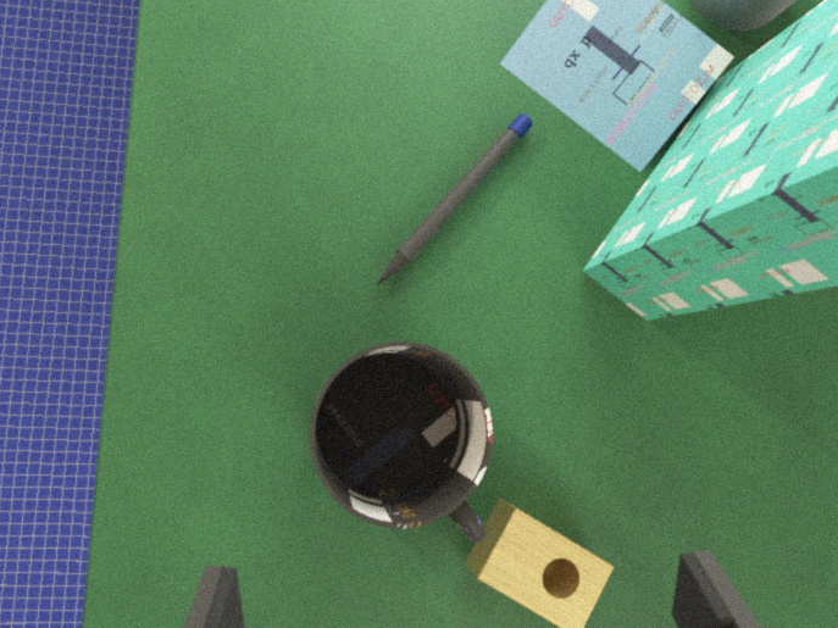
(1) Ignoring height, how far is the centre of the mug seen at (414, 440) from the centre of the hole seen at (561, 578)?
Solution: 5.0 inches
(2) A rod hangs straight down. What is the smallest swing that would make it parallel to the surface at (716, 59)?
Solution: 70°
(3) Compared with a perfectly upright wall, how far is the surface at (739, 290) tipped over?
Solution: 0°
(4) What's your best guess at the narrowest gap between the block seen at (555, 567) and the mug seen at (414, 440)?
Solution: 0.5 inches
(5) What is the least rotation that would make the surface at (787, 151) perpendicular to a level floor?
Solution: 0°
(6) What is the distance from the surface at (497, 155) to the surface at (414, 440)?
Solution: 7.3 inches
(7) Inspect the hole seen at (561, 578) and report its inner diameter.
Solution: 0.9 inches
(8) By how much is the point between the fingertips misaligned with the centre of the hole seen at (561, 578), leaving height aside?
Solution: 5.3 inches
